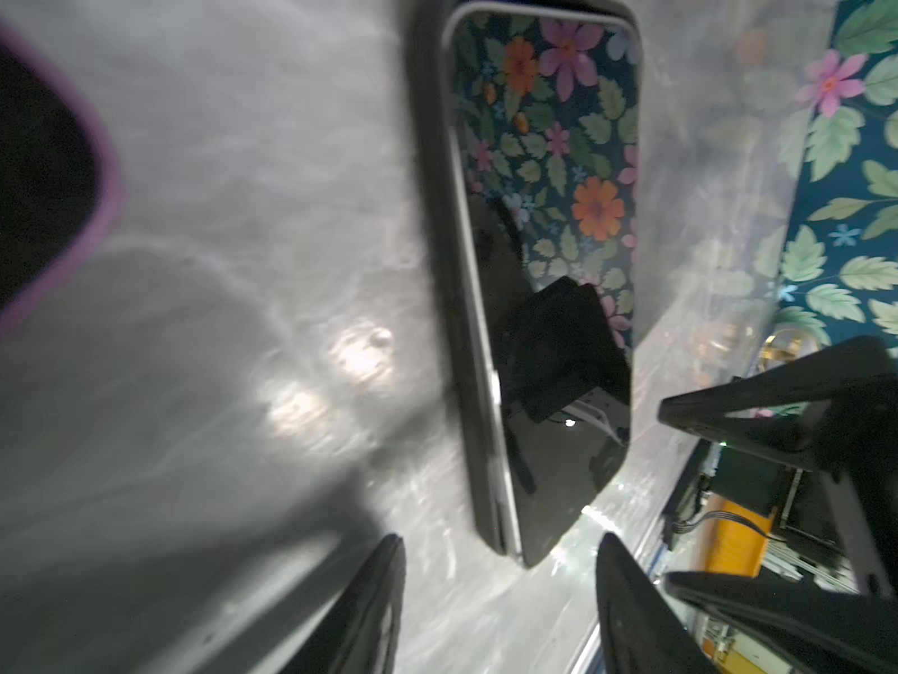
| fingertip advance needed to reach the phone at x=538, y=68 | 37 mm |
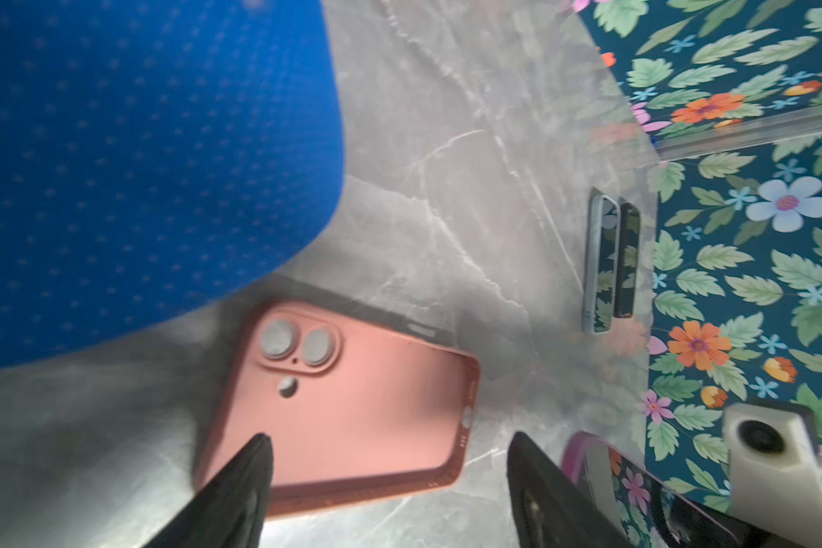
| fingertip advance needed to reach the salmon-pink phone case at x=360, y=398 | 46 mm |
